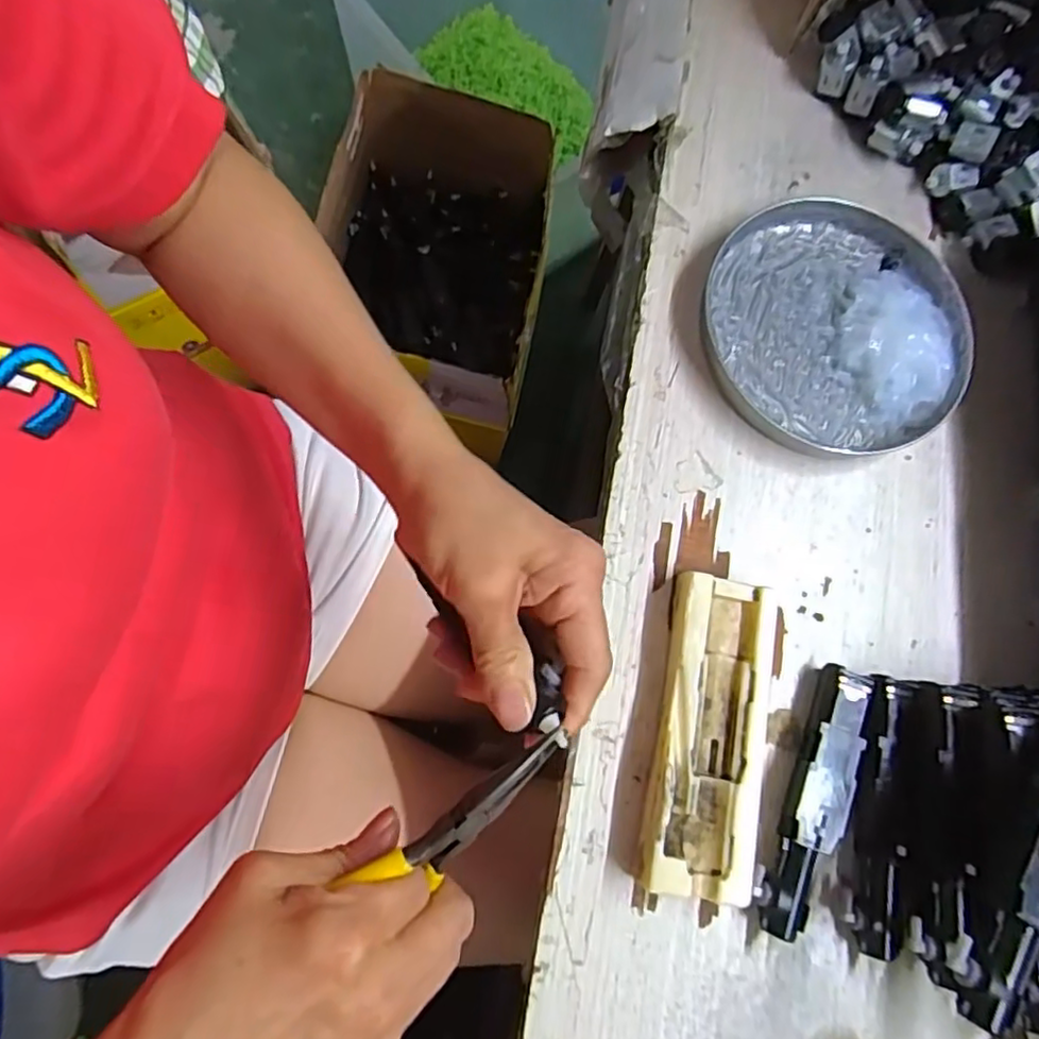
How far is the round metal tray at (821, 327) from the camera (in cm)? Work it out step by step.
Edge pixels: (701, 327), (973, 327)
Physical span ≈ 14.8 cm
Apparent span = 973 − 701 = 272 px
Focal length ≈ 670 px
Distance from the camera = focal length × physical span / apparent span = 670 × 14.8 / 272 = 36.5 cm
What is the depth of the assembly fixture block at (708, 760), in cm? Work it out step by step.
Edge pixels: (722, 578), (691, 899)
Physical span ≈ 14.7 cm
Apparent span = √((722 − 691)² + (899 − 578)²) = 322 px
Distance from the camera = focal length × physical span / apparent span = 670 × 14.7 / 322 = 30.6 cm
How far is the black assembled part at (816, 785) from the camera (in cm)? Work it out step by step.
Edge pixels: (853, 672), (779, 939)
Physical span ≈ 12.7 cm
Apparent span = √((853 − 779)² + (939 − 672)²) = 277 px
Distance from the camera = focal length × physical span / apparent span = 670 × 12.7 / 277 = 30.7 cm
